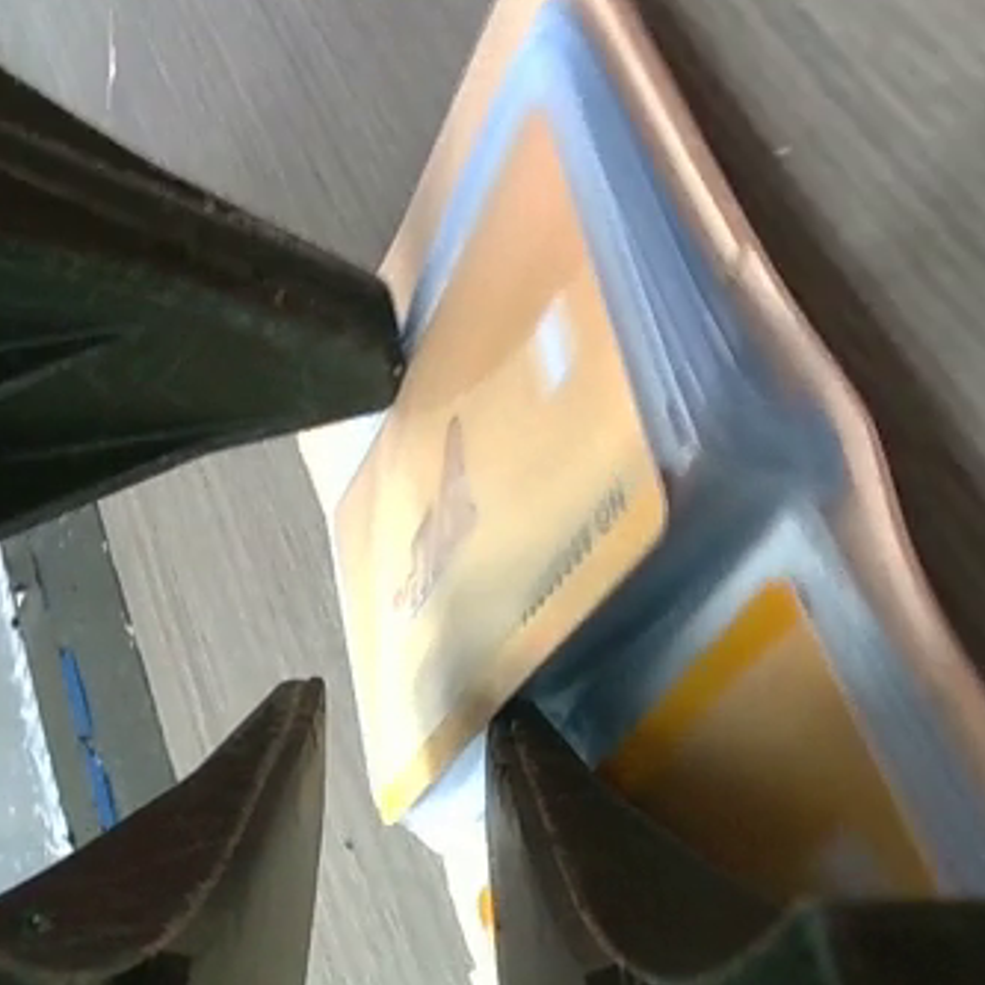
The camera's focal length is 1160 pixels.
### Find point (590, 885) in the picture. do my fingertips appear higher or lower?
Higher

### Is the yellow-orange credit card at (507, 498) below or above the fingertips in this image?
Above

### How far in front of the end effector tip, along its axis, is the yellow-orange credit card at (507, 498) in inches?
0.3 in

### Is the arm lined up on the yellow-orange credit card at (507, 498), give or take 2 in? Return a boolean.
True

